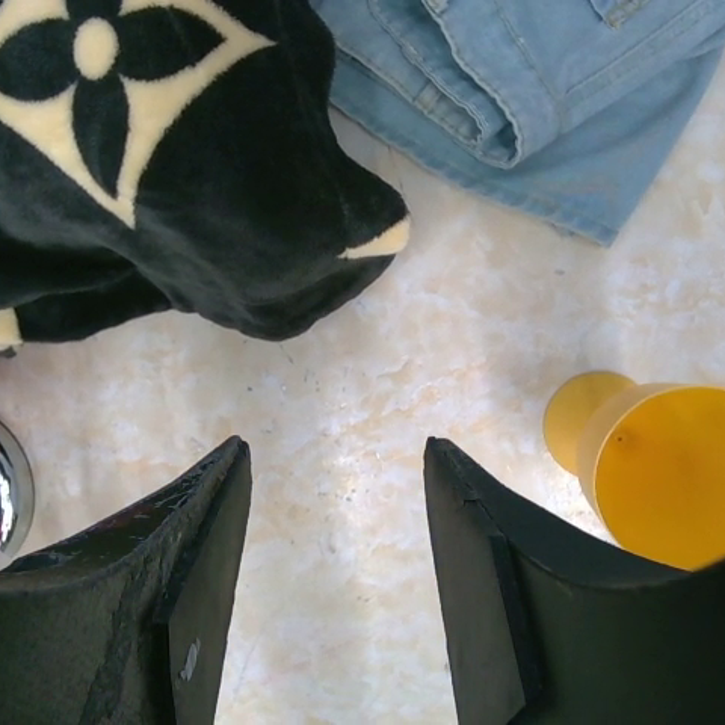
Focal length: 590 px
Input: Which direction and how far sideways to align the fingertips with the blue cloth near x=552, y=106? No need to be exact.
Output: 5 in right.
